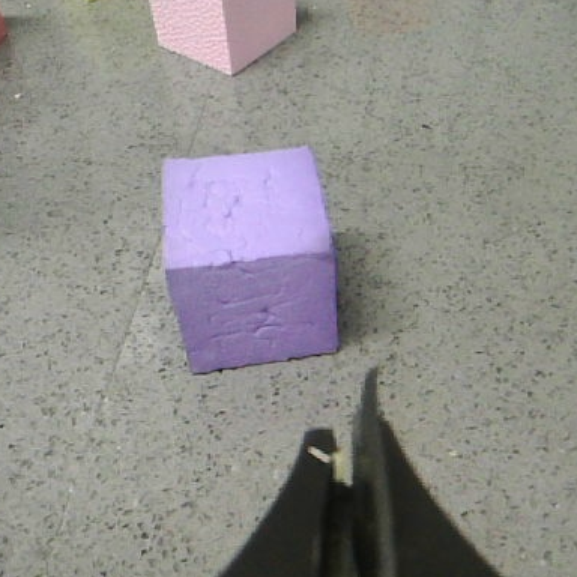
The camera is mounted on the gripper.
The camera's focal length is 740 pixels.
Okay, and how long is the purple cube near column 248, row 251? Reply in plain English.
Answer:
Roughly 8.1 centimeters.
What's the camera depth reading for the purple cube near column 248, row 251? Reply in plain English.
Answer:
25.4 centimeters or so.
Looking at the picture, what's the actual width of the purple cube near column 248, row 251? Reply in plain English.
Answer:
Close to 5.6 centimeters.
